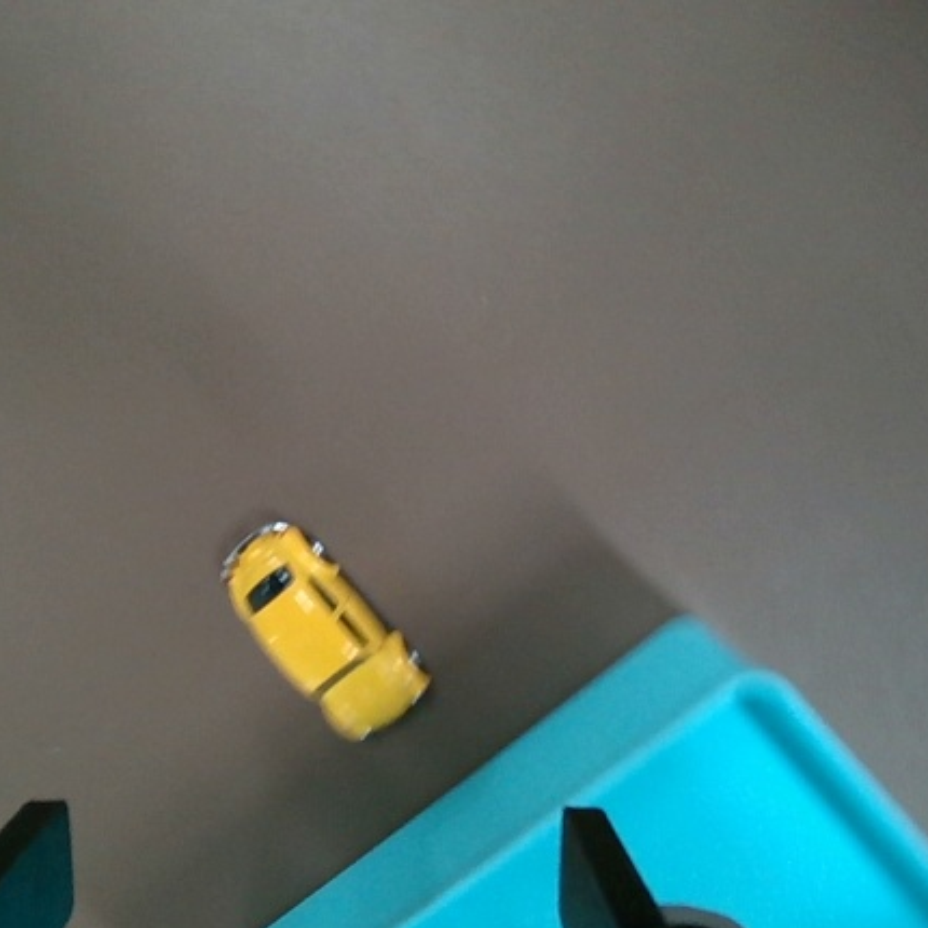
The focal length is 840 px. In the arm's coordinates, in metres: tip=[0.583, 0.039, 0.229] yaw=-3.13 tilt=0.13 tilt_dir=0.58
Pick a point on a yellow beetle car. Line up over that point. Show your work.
Yellow beetle car: at (326, 642)
Going straight down, the gripper lands at: (403, 558)
Error right in the image ≈ -0.032 m
Error up in the image ≈ -0.032 m
Image right, in the arm's axes = (cos(yaw), sin(yaw)) = (cos(-3.13), sin(-3.13)) = (-1.000, -0.012)
Image up, in the arm's axes = (-sin(yaw), cos(yaw)) = (0.012, -1.000)
Move = error right × image right + error up × image up = -0.032 × (-1.000, -0.012) + (-0.032) × (0.012, -1.000) = (0.032, 0.032) m
Goal = tip + move = (0.583, 0.039) + (0.032, 0.032) = (0.615, 0.071) m
Distance to move = √(0.032² + 0.032²) = 0.045 m
Lined up already (within 0.02 m)? 0.045 ≥ 0.02, so no
